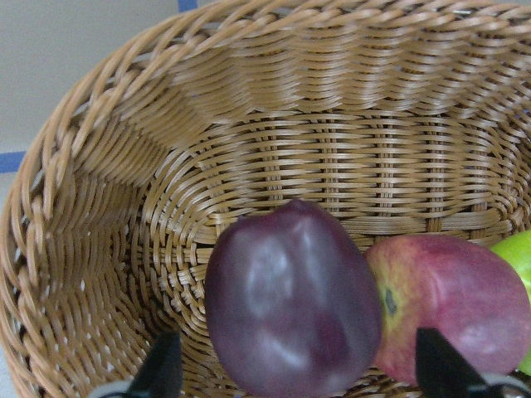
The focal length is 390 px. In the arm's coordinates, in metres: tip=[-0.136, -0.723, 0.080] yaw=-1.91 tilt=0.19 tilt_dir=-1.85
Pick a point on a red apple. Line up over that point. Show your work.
Red apple: pixel (443, 282)
Spot straight below the gripper: (295, 337)
Error right in the picture ≈ 0.067 m
Error up in the picture ≈ 0.018 m
Picture right, in the arm's axes = (cos(yaw), sin(yaw)) = (cos(-1.91), sin(-1.91)) = (-0.333, -0.943)
Picture up, in the arm's axes = (-sin(yaw), cos(yaw)) = (0.943, -0.333)
Move = error right · picture right + error up · picture up = 0.067 · (-0.333, -0.943) + 0.018 · (0.943, -0.333) = (-0.005, -0.069) m
New position = tip + move = (-0.136, -0.723) + (-0.005, -0.069) = (-0.141, -0.792) m
Distance to move = √((-0.005)² + (-0.069)²) = 0.069 m
Lined up before moving (within 0.02 m)? 0.069 ≥ 0.02, so no
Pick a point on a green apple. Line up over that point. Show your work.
Green apple: pixel (513, 249)
Spot straight below the gripper: (295, 337)
Error right in the picture ≈ 0.136 m
Error up in the picture ≈ 0.020 m
Picture right, in the arm's axes = (cos(yaw), sin(yaw)) = (cos(-1.91), sin(-1.91)) = (-0.333, -0.943)
Picture up, in the arm's axes = (-sin(yaw), cos(yaw)) = (0.943, -0.333)
Move = error right · picture right + error up · picture up = 0.136 · (-0.333, -0.943) + 0.020 · (0.943, -0.333) = (-0.026, -0.135) m
New position = tip + move = (-0.136, -0.723) + (-0.026, -0.135) = (-0.162, -0.858) m
Distance to move = √((-0.026)² + (-0.135)²) = 0.137 m
Lined up before moving (within 0.02 m)? 0.137 ≥ 0.02, so no
